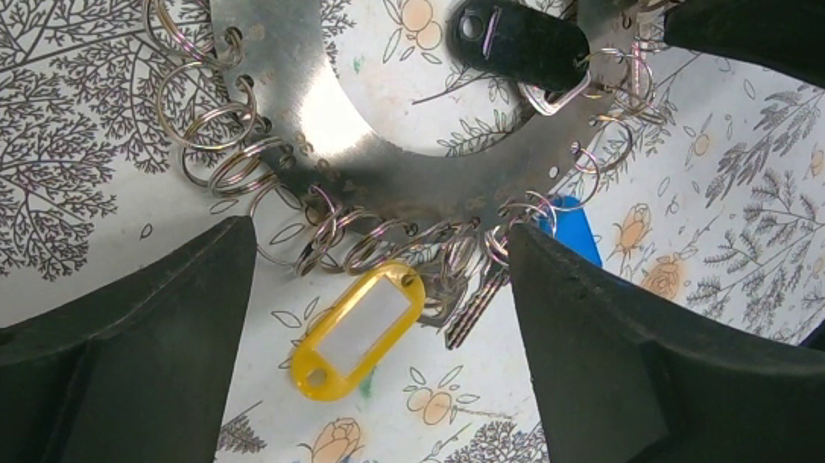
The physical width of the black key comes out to 21mm.
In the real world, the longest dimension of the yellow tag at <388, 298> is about 49mm.
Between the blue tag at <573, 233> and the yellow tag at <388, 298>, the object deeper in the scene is the blue tag.
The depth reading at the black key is 173mm.
